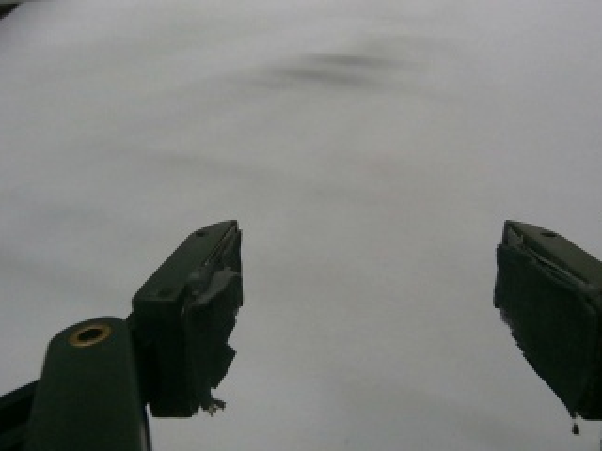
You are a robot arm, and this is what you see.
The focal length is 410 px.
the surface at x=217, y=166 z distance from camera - 260 millimeters
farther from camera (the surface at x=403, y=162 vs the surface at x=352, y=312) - the surface at x=403, y=162
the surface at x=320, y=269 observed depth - 207 millimeters
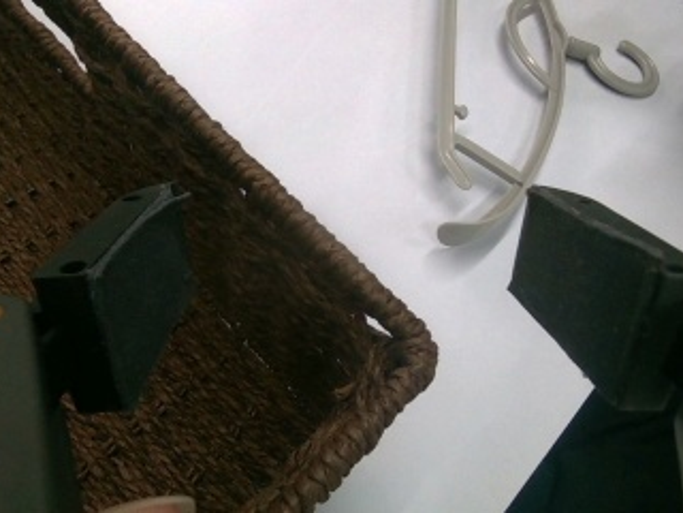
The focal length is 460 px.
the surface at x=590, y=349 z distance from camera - 88 millimeters
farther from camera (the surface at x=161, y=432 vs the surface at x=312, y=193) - the surface at x=312, y=193
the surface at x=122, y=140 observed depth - 176 millimeters
